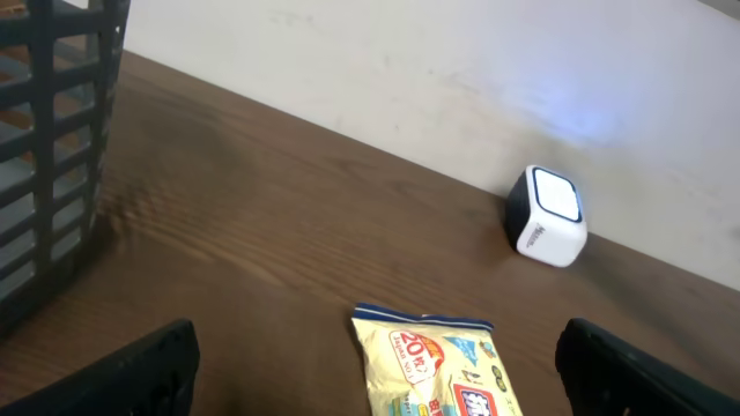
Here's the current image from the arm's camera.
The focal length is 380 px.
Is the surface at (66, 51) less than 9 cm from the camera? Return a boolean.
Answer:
False
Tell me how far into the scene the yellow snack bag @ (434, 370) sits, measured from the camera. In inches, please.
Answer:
Roughly 10.0 in.
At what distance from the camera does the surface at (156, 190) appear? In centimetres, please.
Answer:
Roughly 34.9 cm.
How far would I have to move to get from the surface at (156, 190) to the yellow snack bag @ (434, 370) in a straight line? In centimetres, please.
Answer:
Roughly 29.1 cm.
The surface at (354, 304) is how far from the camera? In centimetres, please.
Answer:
Roughly 32.7 cm.
